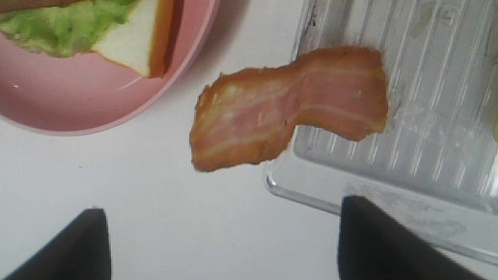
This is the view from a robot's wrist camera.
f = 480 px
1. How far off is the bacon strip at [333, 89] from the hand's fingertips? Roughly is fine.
15 cm
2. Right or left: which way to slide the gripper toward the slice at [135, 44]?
Left
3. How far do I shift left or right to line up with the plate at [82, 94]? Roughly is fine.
Left: 8 cm
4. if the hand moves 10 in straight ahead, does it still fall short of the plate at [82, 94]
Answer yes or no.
No
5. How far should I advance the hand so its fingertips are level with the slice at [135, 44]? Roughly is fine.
17 cm
